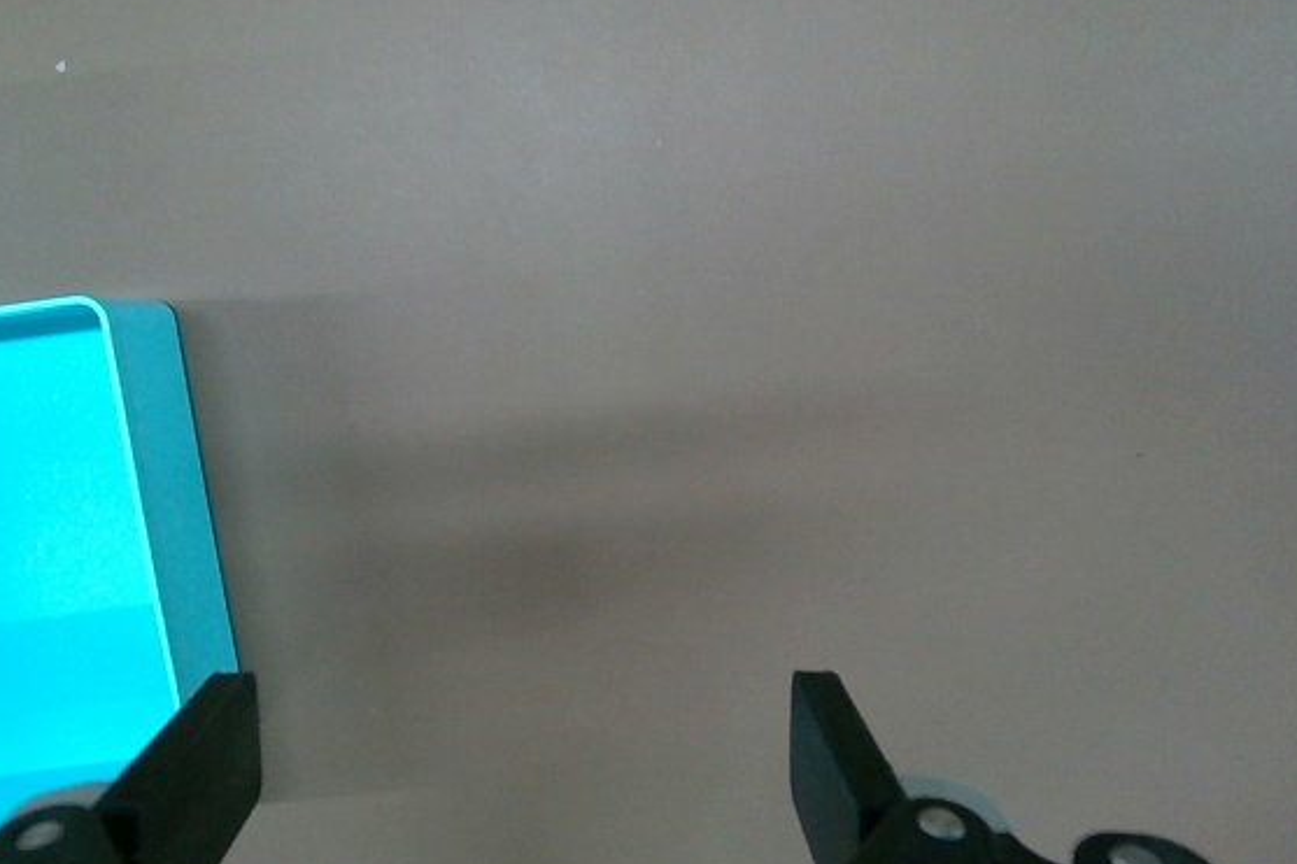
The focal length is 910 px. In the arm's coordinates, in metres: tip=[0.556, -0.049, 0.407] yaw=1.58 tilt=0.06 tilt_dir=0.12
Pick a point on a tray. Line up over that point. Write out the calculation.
Tray: at (161, 478)
Where the gripper would land: (564, 348)
Gap right in the picture ≈ -0.226 m
Gap up in the picture ≈ -0.057 m
Picture right, in the arm's axes = (cos(yaw), sin(yaw)) = (cos(1.58), sin(1.58)) = (-0.009, 1.000)
Picture up, in the arm's axes = (-sin(yaw), cos(yaw)) = (-1.000, -0.009)
Move = gap right × picture right + gap up × picture up = -0.226 × (-0.009, 1.000) + (-0.057) × (-1.000, -0.009) = (0.059, -0.225) m
New position = tip + move = (0.556, -0.049) + (0.059, -0.225) = (0.615, -0.274) m
Distance to move = √(0.059² + (-0.225)²) = 0.233 m
Already lined up (within 0.02 m)? 0.233 ≥ 0.02, so no
